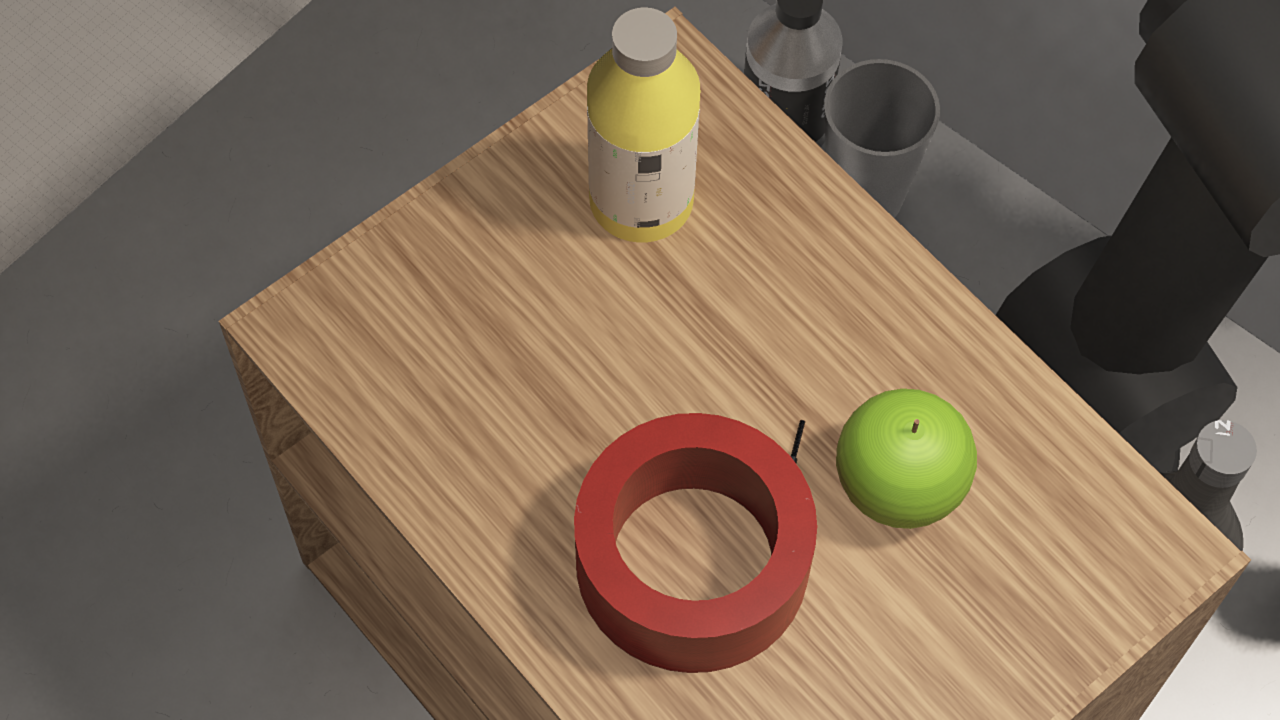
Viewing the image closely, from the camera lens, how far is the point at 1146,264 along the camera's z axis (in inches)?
45.55

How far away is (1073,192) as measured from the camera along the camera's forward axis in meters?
1.666

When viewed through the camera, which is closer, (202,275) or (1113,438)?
(1113,438)

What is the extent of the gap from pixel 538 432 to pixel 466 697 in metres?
0.326

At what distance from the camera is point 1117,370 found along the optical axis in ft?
4.035

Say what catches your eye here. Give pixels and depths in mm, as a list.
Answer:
- cup (880,123): 1473 mm
- bottle (795,60): 1420 mm

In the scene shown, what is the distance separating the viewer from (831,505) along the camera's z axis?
104.4 cm

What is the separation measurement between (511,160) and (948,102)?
65.1 cm

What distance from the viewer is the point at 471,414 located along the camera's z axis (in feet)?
3.491

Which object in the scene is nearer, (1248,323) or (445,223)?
(445,223)

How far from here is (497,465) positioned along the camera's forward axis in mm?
1052

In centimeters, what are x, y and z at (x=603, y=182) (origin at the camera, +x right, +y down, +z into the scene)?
(-1.8, -8.8, 107.3)

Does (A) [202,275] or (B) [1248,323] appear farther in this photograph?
(B) [1248,323]

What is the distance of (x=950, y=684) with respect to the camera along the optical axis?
3.290 ft

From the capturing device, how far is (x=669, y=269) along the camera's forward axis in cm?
110.3

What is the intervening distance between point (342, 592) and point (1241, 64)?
0.645 metres

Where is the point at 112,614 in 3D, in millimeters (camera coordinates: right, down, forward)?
(-333, 161, 1359)

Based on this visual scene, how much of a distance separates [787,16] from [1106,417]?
1.147 feet
